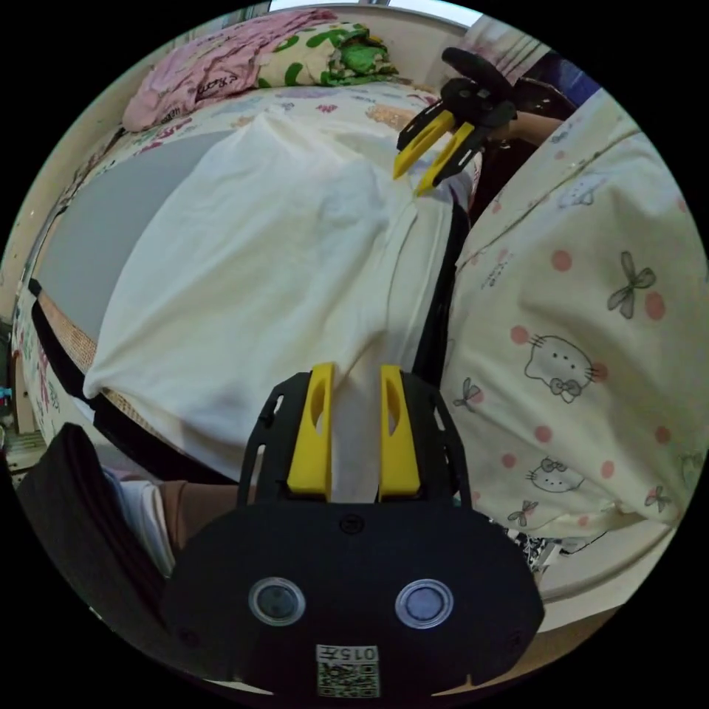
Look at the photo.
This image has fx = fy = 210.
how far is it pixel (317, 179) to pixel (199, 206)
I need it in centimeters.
20.3 cm.
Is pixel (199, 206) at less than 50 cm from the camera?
Yes.
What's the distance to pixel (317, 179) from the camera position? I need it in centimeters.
26.4 cm.
